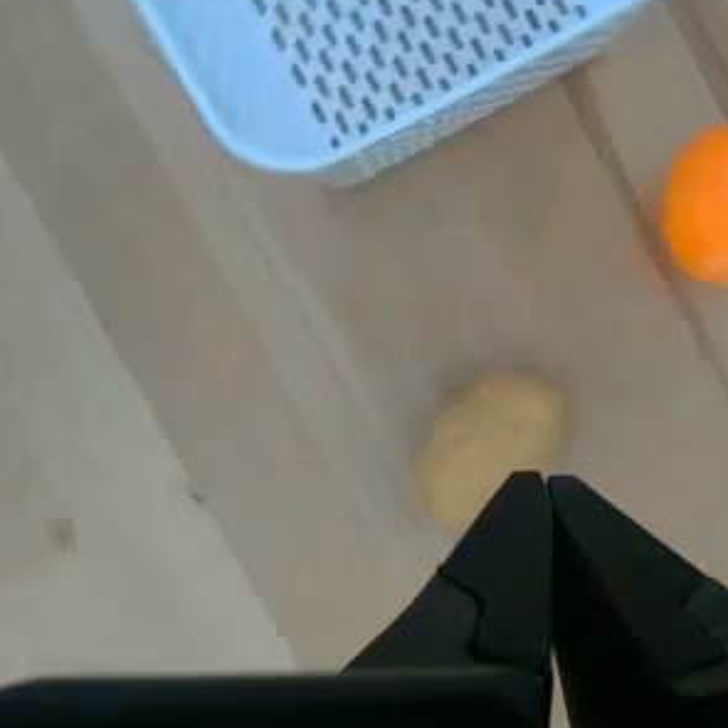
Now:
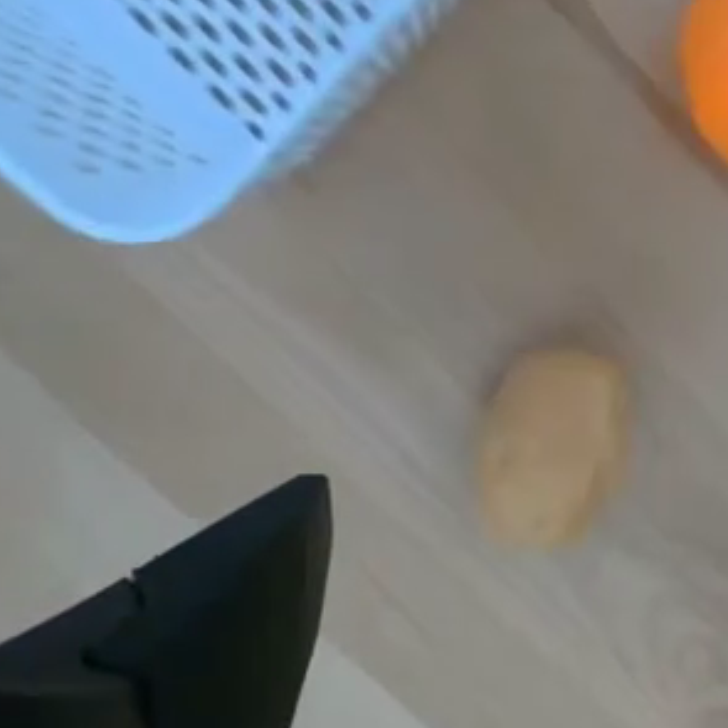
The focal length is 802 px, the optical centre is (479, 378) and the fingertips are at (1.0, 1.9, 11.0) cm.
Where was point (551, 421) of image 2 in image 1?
[495, 426]
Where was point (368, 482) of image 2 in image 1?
[323, 431]
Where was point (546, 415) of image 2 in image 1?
[493, 420]
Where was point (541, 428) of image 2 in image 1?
[486, 428]
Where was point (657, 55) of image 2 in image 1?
[648, 182]
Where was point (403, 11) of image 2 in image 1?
[476, 91]
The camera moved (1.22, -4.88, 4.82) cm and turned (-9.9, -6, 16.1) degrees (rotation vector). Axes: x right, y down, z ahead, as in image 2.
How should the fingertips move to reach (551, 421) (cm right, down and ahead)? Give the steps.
Same point in image 1: (495, 426)
Lens distortion: small
With the camera's turn undone = (495, 426) rotated by (9.9, 6, -16.1) degrees = (572, 270)
Parallax in y = 270 - 421 = -151 px
Pixels from centre = 270 - 378 = -108 px
Depth = (focal length * move down - pixels from centre * move ahead) / parallax = (802 * (-4.88) - (-108) * 4.82) / (-151) = (-3913.76 - (-520.56)) / (-151) = -3393.2 / (-151) = 22.5 cm
Right of the camera = (x - centre x) * depth / focal length = (551 - 479) * 22.5 / 802 = 2.0 cm
Down from the camera = (y - centre y) * depth / focal length = (421 - 378) * 22.5 / 802 = 1.2 cm
Offset = (right, down, depth) - fingertips = (2.0, 1.2, 22.5) - (1.0, 1.9, 11.0) = (1.0, -0.7, 11.5) cm
Between the fingers? no
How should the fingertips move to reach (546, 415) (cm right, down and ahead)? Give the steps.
Same point in image 1: (493, 420)
Lens distortion: small
With the camera's turn undone = (493, 420) rotated by (9.9, 6, -16.1) degrees = (569, 265)
Parallax in y = 265 - 415 = -150 px
Pixels from centre = 265 - 378 = -113 px
Depth = (focal length * move down - pixels from centre * move ahead) / parallax = (802 * (-4.88) - (-113) * 4.82) / (-150) = (-3913.76 - (-544.66)) / (-150) = -3369.1 / (-150) = 22.5 cm
Right of the camera = (x - centre x) * depth / focal length = (546 - 479) * 22.5 / 802 = 1.9 cm
Down from the camera = (y - centre y) * depth / focal length = (415 - 378) * 22.5 / 802 = 1.0 cm
Offset = (right, down, depth) - fingertips = (1.9, 1.0, 22.5) - (1.0, 1.9, 11.0) = (0.9, -0.9, 11.5) cm
Between the fingers? no
